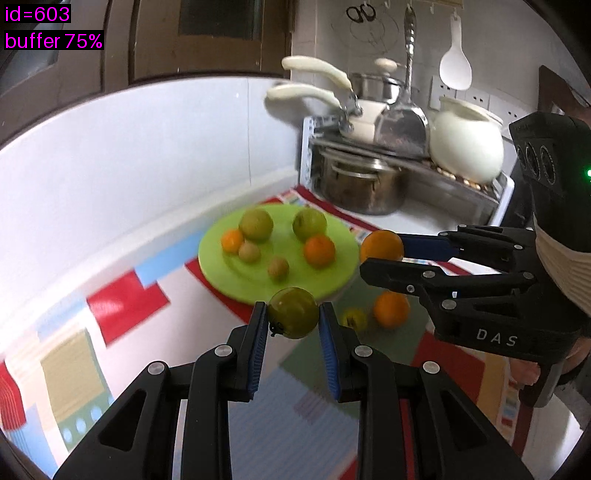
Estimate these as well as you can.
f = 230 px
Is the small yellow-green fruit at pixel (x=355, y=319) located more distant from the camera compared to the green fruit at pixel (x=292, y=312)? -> Yes.
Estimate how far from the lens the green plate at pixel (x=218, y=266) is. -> Around 27.7 cm.
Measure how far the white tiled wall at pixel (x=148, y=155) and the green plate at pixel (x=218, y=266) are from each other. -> Around 17.6 cm.
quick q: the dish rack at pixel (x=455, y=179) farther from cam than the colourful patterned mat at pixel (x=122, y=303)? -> Yes.
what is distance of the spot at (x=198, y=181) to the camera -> Around 31.7 cm.
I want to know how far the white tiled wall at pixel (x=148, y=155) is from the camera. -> Around 23.2 cm.
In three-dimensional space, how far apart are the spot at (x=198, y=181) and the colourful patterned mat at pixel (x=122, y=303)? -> Around 21.1 cm.
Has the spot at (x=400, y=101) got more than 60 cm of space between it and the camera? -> No.
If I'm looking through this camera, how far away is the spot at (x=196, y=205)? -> Around 33.1 cm.
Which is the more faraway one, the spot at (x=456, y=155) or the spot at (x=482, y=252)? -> The spot at (x=456, y=155).
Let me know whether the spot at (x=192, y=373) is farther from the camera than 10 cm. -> No.
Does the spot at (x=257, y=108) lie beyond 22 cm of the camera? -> Yes.
